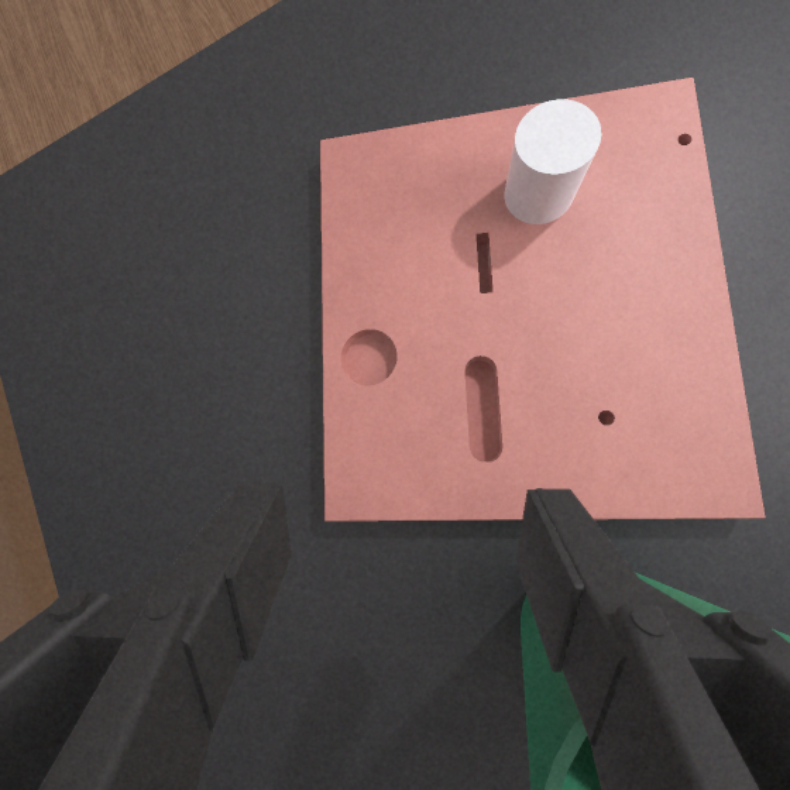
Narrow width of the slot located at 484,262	0.6 centimeters
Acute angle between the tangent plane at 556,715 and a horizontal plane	82 deg
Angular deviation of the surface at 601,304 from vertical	90 deg
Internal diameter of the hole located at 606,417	0.7 centimeters
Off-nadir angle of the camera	12 deg
